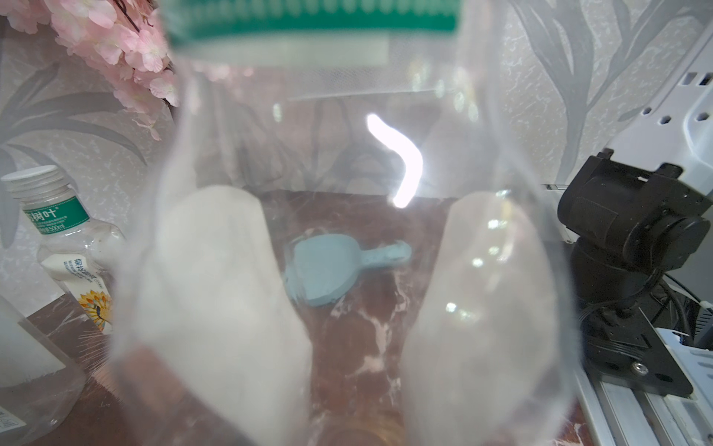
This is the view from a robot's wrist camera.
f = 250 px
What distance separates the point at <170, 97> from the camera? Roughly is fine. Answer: Around 33 cm.
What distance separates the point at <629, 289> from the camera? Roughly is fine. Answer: Around 25 cm.
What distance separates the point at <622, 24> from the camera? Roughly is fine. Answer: Around 40 cm.
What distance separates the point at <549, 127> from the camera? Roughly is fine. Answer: Around 50 cm.
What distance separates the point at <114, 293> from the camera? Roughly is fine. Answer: Around 31 cm.
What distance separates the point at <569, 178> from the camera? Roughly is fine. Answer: Around 54 cm.
